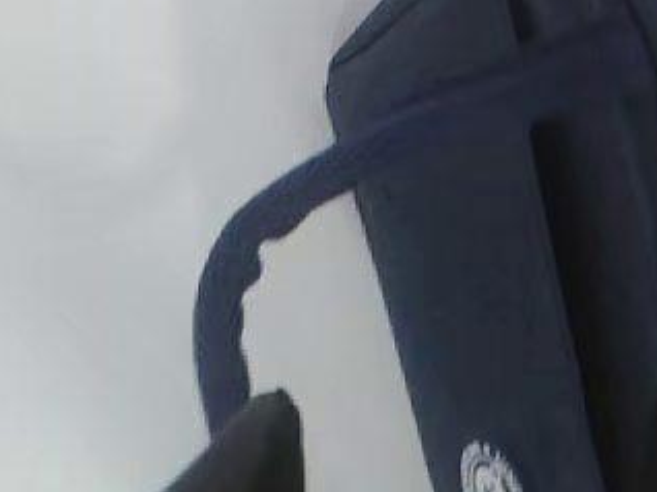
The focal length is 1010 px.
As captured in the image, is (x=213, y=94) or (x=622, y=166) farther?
(x=213, y=94)

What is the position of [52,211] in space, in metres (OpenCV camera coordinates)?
(-0.095, -0.012, 0.372)

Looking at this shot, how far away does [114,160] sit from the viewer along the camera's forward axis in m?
0.375

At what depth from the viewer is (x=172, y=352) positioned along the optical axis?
14.76 inches

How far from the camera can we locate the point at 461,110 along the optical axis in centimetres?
24.9

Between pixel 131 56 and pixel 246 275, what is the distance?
3.52 inches

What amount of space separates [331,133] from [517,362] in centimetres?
15.3

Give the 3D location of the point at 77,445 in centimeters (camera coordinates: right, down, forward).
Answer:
(-8.5, 6.8, 37.1)

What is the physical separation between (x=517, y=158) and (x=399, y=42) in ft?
0.241

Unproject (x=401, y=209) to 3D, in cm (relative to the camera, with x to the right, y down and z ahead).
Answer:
(2.1, -1.1, 29.9)

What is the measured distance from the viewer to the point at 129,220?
1.230 ft

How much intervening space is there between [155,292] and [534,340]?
165mm

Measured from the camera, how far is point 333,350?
0.380m

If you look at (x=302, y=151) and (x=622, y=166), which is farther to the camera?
(x=302, y=151)

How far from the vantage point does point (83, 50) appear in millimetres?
375

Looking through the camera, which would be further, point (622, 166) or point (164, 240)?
point (164, 240)

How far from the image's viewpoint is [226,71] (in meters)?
0.380

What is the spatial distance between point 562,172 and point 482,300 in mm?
49

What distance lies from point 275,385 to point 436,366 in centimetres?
9.1

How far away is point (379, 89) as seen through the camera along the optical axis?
12.52 inches

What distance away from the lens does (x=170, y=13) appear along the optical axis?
37.9 centimetres
